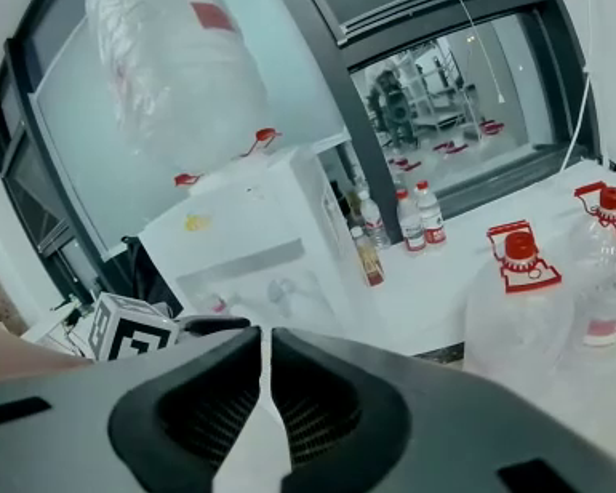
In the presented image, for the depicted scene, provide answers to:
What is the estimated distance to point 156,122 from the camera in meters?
0.27

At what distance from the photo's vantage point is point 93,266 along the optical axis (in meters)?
1.26

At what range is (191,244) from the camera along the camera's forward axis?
351 mm

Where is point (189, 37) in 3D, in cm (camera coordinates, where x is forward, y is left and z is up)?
(24.9, 16.8, 30.9)

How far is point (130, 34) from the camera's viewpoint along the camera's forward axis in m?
0.22

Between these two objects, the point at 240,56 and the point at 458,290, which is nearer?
the point at 240,56

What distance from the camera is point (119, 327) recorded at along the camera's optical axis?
0.576 ft

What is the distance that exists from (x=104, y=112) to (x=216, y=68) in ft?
3.82

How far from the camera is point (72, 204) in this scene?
3.746 feet

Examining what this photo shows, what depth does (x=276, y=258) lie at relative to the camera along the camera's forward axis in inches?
14.34

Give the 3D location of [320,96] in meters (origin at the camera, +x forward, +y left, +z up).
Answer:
(0.777, -0.062, 0.536)

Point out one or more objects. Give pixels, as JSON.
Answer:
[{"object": "window frames", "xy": [304, 2]}]

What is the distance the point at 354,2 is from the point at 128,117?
82.1 cm

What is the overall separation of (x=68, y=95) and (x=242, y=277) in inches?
64.08

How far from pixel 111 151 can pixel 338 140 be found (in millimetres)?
1183

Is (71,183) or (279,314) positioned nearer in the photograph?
(279,314)

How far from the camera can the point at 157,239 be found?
36.7cm

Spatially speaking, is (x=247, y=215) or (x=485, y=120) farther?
(x=485, y=120)
